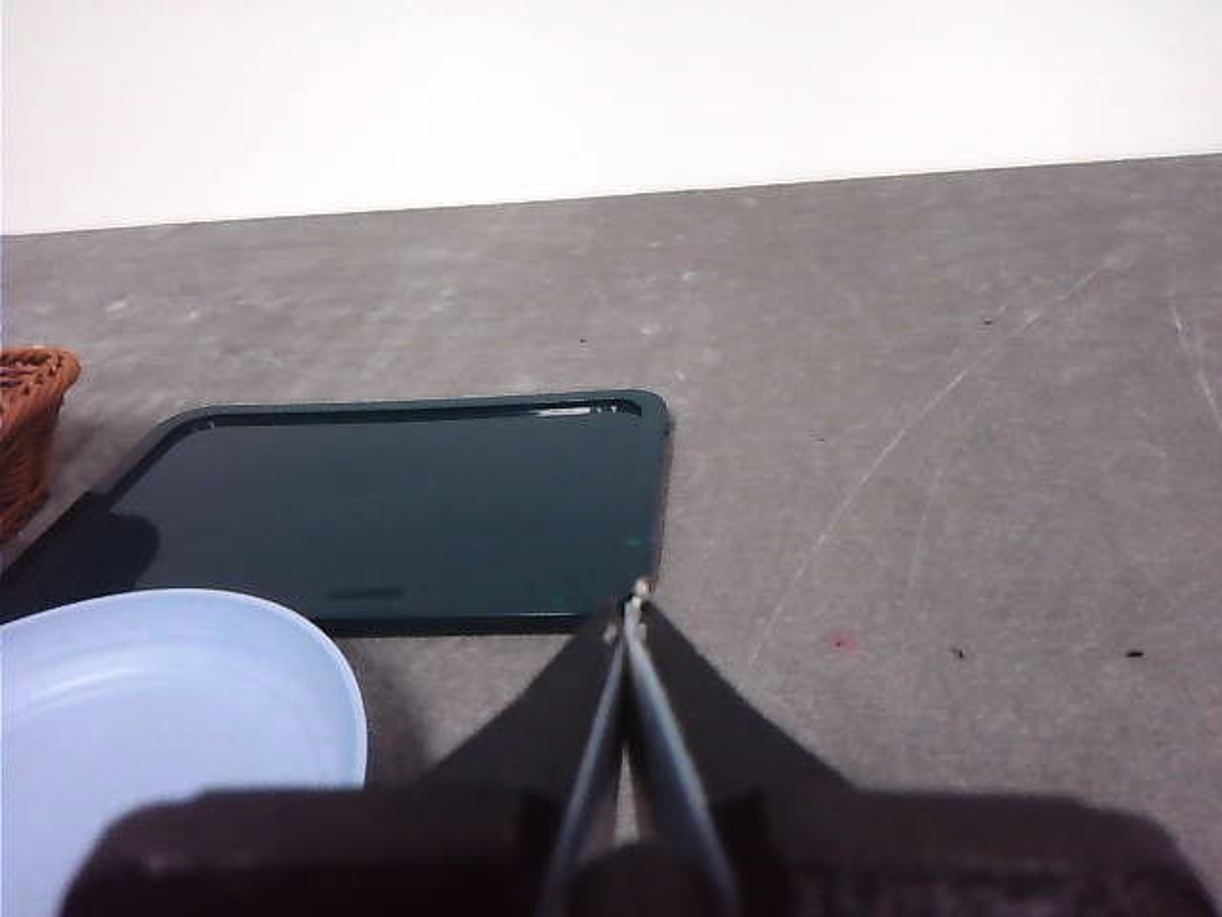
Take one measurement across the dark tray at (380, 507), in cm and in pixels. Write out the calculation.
Actual size ≈ 26.7 cm
Edge pixels: (47, 528), (664, 509)
Size in pixels = √((664 - 47)² + (528 - 509)²) = 617 px
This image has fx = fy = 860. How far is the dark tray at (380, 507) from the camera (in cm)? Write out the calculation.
Depth = focal length · actual size / size in pixels = 860 · 26.7 / 617 = 37.2 cm
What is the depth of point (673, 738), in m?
0.089
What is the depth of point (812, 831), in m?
0.055
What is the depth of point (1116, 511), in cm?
32.6
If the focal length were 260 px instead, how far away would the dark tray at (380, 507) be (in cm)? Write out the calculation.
Depth = focal length · actual size / size in pixels = 260 · 26.7 / 617 = 11.3 cm
